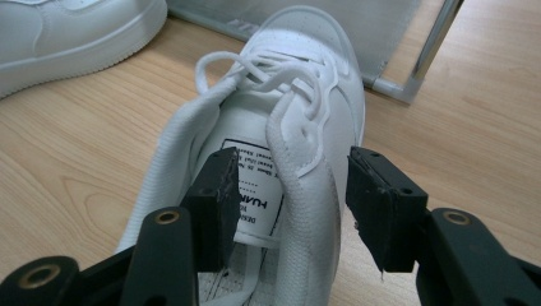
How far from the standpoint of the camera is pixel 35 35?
234 millimetres

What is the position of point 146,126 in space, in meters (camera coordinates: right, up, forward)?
(-0.107, 0.022, 0.238)

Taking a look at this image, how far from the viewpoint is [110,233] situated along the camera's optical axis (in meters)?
0.191

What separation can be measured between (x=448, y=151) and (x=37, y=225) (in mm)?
309

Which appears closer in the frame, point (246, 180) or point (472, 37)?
point (246, 180)

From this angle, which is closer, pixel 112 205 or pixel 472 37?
pixel 112 205

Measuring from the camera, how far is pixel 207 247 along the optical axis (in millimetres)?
72

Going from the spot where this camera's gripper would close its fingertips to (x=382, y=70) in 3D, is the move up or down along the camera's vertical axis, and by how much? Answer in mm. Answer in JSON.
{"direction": "up", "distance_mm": 82}

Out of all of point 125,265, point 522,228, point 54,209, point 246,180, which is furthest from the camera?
point 54,209

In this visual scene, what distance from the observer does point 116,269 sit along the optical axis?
0.060m

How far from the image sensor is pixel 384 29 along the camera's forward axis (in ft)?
0.945

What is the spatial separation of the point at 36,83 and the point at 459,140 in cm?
38.6

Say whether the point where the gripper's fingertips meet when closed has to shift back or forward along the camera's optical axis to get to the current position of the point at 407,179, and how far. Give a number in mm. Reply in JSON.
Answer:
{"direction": "back", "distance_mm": 36}

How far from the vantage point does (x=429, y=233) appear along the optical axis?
0.216 feet

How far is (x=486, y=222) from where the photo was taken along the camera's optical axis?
18.4 centimetres

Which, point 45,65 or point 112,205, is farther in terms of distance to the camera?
point 45,65

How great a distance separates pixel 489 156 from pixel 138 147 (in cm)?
27.6

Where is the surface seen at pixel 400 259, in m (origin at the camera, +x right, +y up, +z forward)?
(0.034, -0.028, 0.072)

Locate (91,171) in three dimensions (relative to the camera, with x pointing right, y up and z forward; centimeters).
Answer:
(-14.1, -1.5, 21.8)

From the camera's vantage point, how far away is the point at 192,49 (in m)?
0.288

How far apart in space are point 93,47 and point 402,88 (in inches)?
11.15

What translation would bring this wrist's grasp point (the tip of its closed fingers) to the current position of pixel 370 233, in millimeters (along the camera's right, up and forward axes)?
(21, -17, -31)

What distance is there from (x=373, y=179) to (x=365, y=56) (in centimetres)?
22.3

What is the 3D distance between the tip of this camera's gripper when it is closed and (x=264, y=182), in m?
0.013

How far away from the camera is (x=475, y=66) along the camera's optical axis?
257 millimetres

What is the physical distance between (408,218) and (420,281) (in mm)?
16

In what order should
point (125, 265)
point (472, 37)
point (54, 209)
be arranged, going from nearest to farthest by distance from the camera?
point (125, 265) < point (54, 209) < point (472, 37)
